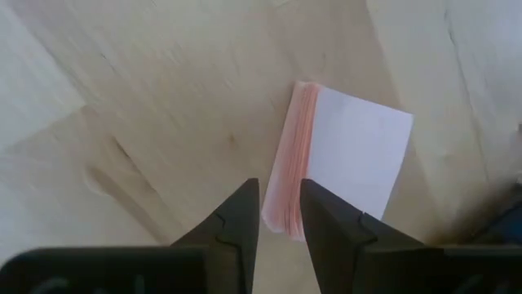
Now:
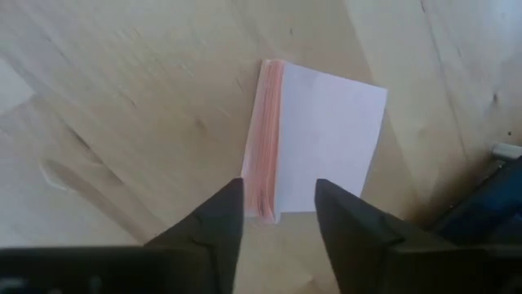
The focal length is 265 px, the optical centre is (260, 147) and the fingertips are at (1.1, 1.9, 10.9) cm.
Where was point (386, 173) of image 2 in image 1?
[409, 196]
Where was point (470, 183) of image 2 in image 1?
[492, 212]
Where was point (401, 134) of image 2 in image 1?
[425, 158]
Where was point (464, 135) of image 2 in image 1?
[488, 163]
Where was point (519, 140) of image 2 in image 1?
out of view
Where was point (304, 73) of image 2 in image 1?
[336, 96]
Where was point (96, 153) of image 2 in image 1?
[134, 163]
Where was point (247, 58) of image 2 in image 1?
[281, 79]
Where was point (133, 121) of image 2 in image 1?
[171, 134]
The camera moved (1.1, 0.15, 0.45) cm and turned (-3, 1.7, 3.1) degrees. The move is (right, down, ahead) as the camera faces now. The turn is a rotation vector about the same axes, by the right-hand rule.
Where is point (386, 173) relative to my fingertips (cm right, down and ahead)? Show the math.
In image 1: (409, 196)
Lens distortion: small
Without the rotation = (409, 196) rotated by (3, -1.7, -3.1) degrees = (400, 173)
Disparity in x = 400 - 386 = 14 px
Pixels from centre = 400 - 260 = 140 px
Depth = (focal length · move right - pixels from centre · move ahead) / disparity = (265 · 1.1 - 140 · 0.45) / 14 = (291.5 - 63) / 14 = 228.5 / 14 = 16.3 cm
Right of the camera = (x - centre x) · depth / focal length = (386 - 260) · 16.3 / 265 = 7.8 cm
Down from the camera = (y - centre y) · depth / focal length = (173 - 147) · 16.3 / 265 = 1.6 cm
Offset = (right, down, depth) - fingertips = (7.8, 1.6, 16.3) - (1.1, 1.9, 10.9) = (6.7, -0.3, 5.4) cm
Is that point where the fingertips would close? no
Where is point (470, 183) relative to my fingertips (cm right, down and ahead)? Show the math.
In image 1: (492, 212)
Lens distortion: small
Without the rotation = (492, 212) rotated by (3, -1.7, -3.1) degrees = (479, 184)
Disparity in x = 479 - 470 = 9 px, too small to triangulate
Depth by eye ≈ 19.3 cm
Right of the camera ≈ 15.5 cm
Down from the camera ≈ 2.7 cm
Offset = (right, down, depth) - fingertips = (15.5, 2.7, 19.3) - (1.1, 1.9, 10.9) = (14.4, 0.8, 8.4) cm
Is that point where the fingertips would close? no
